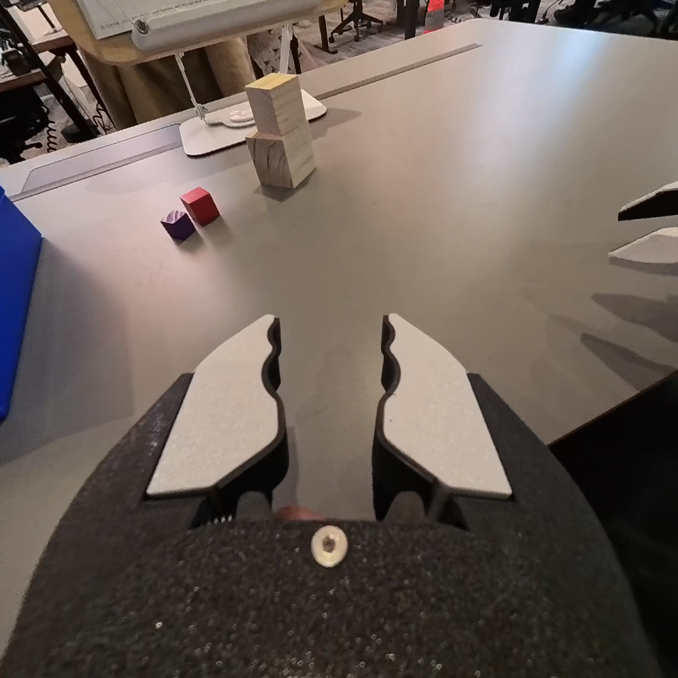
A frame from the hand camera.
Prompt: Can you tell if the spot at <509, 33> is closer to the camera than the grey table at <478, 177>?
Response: nope

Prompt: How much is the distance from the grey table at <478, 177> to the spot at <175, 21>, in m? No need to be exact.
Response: Best guess: 0.36 meters.

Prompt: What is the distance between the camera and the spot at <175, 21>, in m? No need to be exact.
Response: The depth is 0.31 meters.

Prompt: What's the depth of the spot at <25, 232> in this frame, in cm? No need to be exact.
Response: 32 centimeters.

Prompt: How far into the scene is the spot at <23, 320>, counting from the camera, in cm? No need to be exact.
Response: Maybe 26 centimeters.

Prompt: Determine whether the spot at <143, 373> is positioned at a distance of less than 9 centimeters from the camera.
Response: nope

